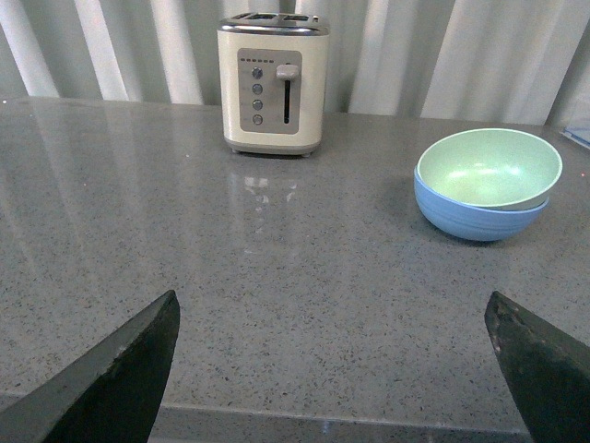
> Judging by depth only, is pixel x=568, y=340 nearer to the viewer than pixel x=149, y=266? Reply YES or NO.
YES
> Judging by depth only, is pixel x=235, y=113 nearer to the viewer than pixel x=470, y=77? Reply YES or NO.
YES
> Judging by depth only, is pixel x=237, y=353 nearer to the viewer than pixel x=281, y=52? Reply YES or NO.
YES
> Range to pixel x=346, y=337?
From where the picture was taken, pixel x=346, y=337 is about 280 mm away.
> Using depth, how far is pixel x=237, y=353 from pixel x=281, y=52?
Pixel x=237, y=353 and pixel x=281, y=52 are 381 mm apart.
